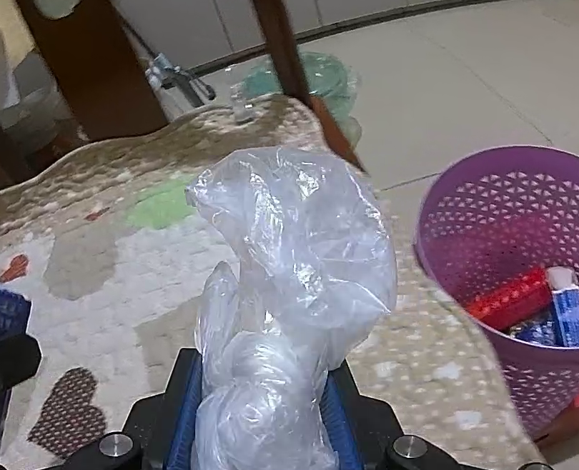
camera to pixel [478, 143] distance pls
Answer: 1.002 m
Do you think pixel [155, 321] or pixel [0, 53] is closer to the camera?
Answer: pixel [155, 321]
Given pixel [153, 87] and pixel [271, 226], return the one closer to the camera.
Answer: pixel [271, 226]
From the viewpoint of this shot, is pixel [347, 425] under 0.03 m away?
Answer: nope
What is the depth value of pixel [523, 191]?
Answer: 0.383 m
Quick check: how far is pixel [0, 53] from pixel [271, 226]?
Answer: 0.483 m
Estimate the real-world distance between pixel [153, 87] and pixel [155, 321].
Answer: 0.244 m
